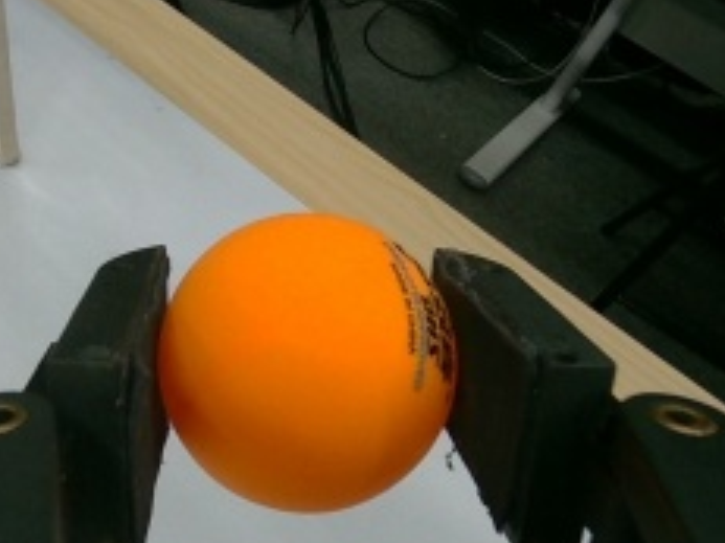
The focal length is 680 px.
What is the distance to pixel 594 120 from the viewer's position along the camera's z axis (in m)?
1.722

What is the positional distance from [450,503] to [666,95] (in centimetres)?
175.8

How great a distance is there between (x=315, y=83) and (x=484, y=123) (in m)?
0.394

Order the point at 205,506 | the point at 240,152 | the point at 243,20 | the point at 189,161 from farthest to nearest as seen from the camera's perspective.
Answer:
1. the point at 243,20
2. the point at 240,152
3. the point at 189,161
4. the point at 205,506

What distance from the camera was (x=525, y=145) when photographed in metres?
1.555

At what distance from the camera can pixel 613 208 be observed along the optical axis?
156.2cm

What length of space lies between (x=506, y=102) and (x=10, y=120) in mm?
1475

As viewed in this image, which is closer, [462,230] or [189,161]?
[189,161]

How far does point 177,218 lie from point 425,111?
126.7cm

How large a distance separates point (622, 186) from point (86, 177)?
4.756 ft

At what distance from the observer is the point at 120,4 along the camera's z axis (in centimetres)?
49.1

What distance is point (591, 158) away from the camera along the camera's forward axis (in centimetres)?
164.4

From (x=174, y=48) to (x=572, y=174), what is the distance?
1.254 metres

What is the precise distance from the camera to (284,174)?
442 millimetres

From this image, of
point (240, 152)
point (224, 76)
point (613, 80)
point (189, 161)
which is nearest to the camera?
point (189, 161)

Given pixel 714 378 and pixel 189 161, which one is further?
pixel 714 378

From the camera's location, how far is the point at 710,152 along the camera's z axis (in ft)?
5.880

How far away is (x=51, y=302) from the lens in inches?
12.26

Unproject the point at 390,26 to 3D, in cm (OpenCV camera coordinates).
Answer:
(6.5, -60.6, 171.6)

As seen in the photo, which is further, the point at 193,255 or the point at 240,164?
the point at 240,164

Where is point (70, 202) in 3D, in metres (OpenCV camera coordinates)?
(-0.157, -0.037, 0.349)

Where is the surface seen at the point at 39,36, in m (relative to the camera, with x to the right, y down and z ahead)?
(-0.210, -0.155, 0.415)

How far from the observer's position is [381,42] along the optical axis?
5.481 ft
